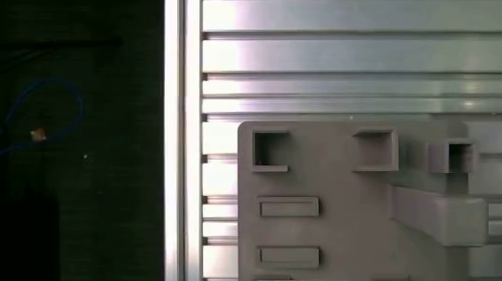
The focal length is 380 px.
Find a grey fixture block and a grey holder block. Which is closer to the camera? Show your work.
Grey fixture block: at (272, 257), depth ≈ 35.1 cm
Grey holder block: at (455, 220), depth ≈ 21.8 cm
Compare the depths: 21.8 < 35.1
Closer to the camera: grey holder block
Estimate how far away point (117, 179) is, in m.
1.22
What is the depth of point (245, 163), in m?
0.36
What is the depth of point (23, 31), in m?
1.23
